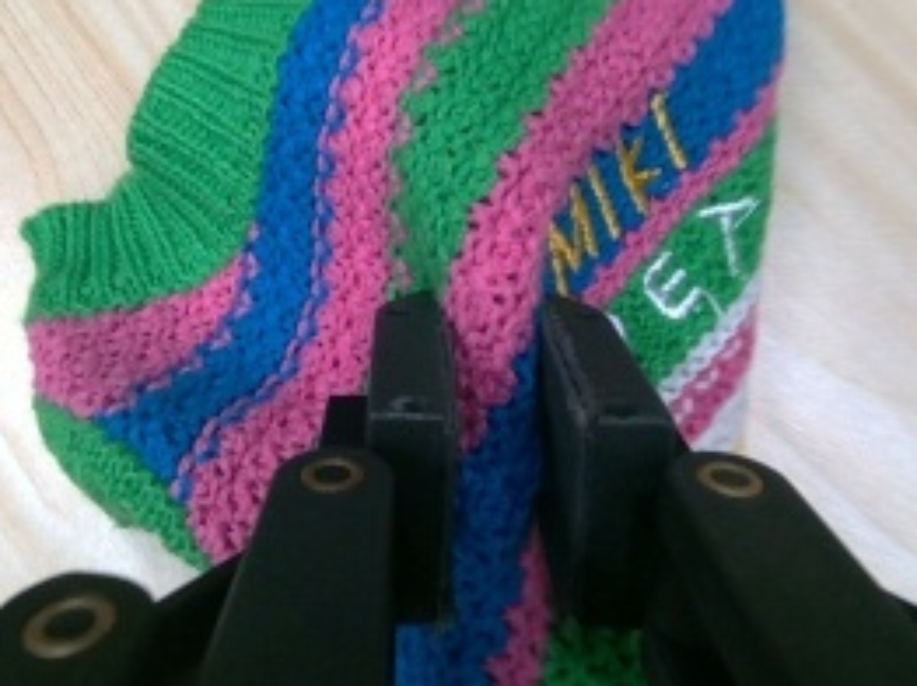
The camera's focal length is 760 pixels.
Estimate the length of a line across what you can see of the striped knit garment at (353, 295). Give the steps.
Actual size ≈ 11.6 cm
Endpoints: (33, 295), (754, 295)
Size in the image = 754 - 33 = 721 px
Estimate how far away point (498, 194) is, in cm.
9.8
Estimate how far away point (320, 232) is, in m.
0.117
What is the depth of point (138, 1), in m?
0.157
